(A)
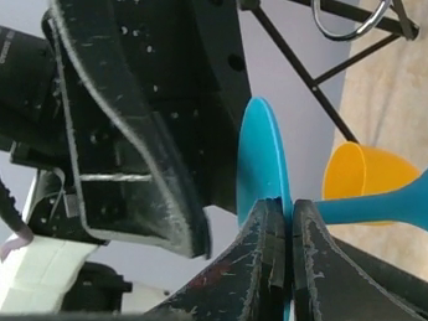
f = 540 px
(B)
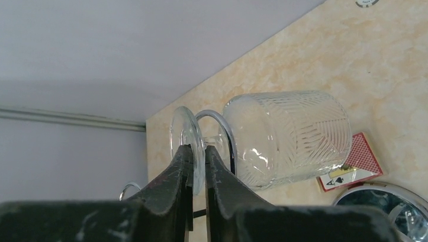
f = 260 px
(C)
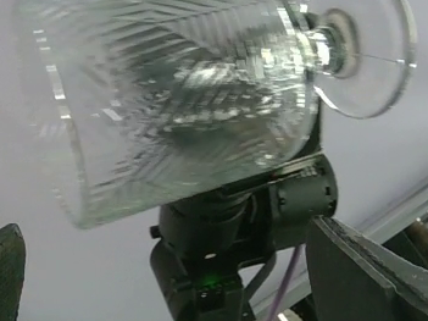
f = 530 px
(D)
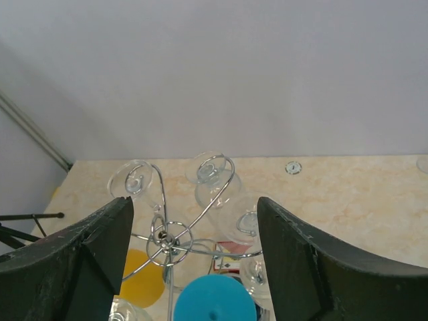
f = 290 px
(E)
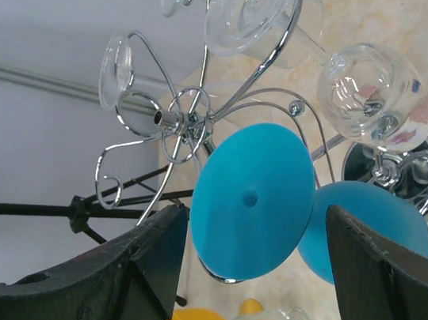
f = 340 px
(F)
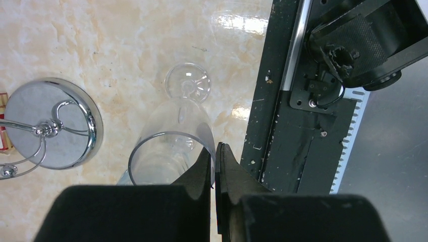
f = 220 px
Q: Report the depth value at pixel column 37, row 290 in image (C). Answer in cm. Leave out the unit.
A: 77.3
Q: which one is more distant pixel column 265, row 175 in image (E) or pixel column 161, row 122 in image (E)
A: pixel column 161, row 122 in image (E)
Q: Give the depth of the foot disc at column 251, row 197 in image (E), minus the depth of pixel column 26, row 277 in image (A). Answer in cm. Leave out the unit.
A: -28.7
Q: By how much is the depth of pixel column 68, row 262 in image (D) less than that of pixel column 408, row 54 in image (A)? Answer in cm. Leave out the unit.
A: 65.7
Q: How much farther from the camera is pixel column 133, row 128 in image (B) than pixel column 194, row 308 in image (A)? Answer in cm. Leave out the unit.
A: 87.9
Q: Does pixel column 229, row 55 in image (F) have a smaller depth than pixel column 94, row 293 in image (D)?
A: No.
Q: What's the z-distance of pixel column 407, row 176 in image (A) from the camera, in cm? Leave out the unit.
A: 51.7
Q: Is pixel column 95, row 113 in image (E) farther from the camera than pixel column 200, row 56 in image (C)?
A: Yes.
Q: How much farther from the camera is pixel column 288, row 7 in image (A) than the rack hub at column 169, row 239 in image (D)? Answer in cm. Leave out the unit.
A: 60.2
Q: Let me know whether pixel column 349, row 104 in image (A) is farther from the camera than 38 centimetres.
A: Yes.
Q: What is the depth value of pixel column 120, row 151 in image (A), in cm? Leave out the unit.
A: 22.0
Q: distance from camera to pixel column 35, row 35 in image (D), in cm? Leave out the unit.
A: 64.4
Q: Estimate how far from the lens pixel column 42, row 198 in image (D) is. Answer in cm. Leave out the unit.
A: 96.9
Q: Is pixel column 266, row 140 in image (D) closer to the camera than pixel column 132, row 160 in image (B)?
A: Yes.
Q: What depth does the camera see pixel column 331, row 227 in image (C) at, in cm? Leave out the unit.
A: 13.7
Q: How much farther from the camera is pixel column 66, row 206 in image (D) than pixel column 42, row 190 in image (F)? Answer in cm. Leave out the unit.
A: 51.9
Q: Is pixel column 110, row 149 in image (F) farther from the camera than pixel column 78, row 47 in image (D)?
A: No.
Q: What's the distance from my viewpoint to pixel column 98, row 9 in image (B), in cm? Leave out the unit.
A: 43.0
